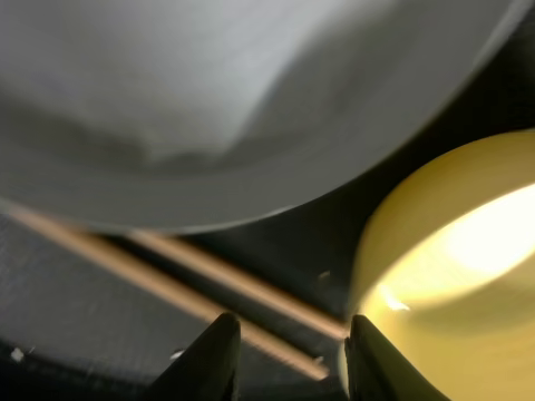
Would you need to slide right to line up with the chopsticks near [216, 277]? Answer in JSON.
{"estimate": false}
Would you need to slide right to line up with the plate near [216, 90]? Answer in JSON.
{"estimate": false}
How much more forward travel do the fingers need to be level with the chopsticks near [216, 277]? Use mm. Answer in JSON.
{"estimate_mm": 46}
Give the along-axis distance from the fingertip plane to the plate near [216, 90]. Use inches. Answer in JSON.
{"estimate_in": 1.4}
